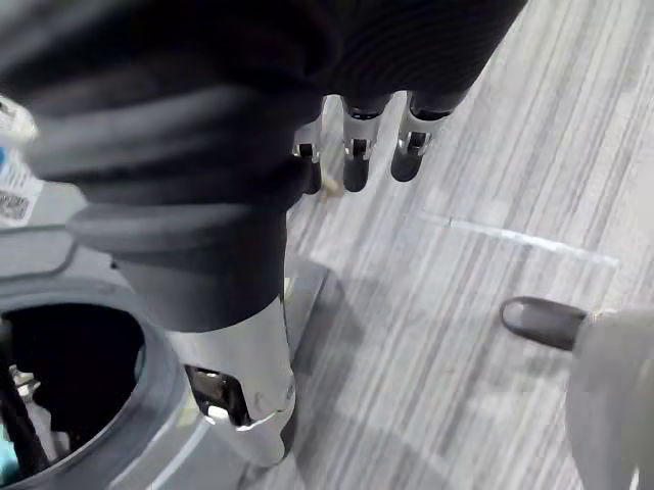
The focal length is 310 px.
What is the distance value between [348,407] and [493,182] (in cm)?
51.7

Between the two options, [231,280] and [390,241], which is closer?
[231,280]

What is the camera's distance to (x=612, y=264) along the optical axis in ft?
1.532

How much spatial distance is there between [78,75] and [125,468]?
0.517 metres

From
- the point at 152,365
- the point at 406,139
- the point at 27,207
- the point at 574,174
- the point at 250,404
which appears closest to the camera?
the point at 250,404

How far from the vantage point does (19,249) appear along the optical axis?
24.3 cm

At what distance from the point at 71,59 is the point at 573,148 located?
0.693 m

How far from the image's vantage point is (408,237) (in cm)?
63.6

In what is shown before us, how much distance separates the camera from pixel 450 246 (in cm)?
59.1

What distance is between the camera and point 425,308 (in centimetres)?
58.7

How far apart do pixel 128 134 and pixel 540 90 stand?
0.745m

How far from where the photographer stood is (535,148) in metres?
0.552

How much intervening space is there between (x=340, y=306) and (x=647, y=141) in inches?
23.22

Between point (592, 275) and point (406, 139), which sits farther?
point (592, 275)

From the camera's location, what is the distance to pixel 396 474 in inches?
21.45

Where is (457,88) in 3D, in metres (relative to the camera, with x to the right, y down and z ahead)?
(0.039, -0.047, 0.086)

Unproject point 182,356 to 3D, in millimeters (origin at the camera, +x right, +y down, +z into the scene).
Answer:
(-31, 23, 69)

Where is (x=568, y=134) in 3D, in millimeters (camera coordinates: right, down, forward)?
(434, -213, 532)

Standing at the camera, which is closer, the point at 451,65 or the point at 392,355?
the point at 451,65

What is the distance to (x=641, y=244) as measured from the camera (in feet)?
1.489

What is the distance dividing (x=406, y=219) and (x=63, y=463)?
660mm

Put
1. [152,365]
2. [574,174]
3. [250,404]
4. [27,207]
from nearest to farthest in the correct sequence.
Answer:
[250,404] < [27,207] < [152,365] < [574,174]

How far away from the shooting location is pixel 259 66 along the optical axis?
4.3cm
